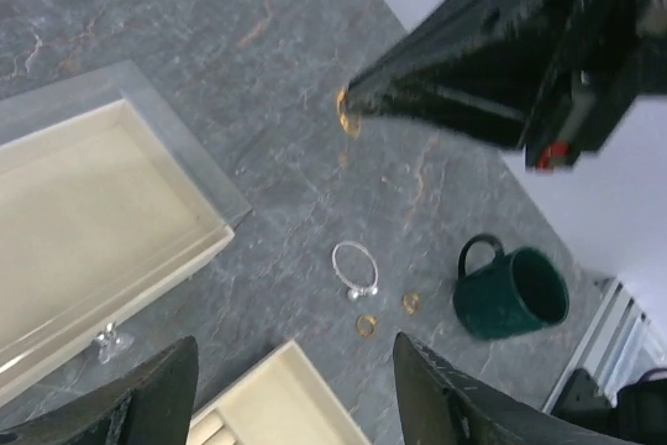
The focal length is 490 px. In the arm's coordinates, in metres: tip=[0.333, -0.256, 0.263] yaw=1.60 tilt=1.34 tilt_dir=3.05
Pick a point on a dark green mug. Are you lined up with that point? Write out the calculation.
Dark green mug: pixel (513, 297)
Spot straight below the gripper: (150, 440)
Error right in the image ≈ 0.321 m
Error up in the image ≈ 0.144 m
Image right, in the arm's axes = (cos(yaw), sin(yaw)) = (cos(1.60), sin(1.60)) = (-0.029, 1.000)
Image up, in the arm's axes = (-sin(yaw), cos(yaw)) = (-1.000, -0.029)
Move = error right · image right + error up · image up = 0.321 · (-0.029, 1.000) + 0.144 · (-1.000, -0.029) = (-0.153, 0.317) m
Goal = tip + move = (0.333, -0.256) + (-0.153, 0.317) = (0.180, 0.061) m
Distance to move = √((-0.153)² + 0.317²) = 0.352 m
Lined up (within 0.02 m)? 0.352 ≥ 0.02, so no
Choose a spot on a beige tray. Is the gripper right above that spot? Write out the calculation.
Beige tray: pixel (41, 239)
Spot straight below the gripper: (150, 440)
Error right in the image ≈ -0.096 m
Error up in the image ≈ 0.121 m
Image right, in the arm's axes = (cos(yaw), sin(yaw)) = (cos(1.60), sin(1.60)) = (-0.029, 1.000)
Image up, in the arm's axes = (-sin(yaw), cos(yaw)) = (-1.000, -0.029)
Move = error right · image right + error up · image up = -0.096 · (-0.029, 1.000) + 0.121 · (-1.000, -0.029) = (-0.118, -0.100) m
Goal = tip + move = (0.333, -0.256) + (-0.118, -0.100) = (0.215, -0.356) m
Distance to move = √((-0.118)² + (-0.100)²) = 0.155 m
Lined up (within 0.02 m)? 0.155 ≥ 0.02, so no
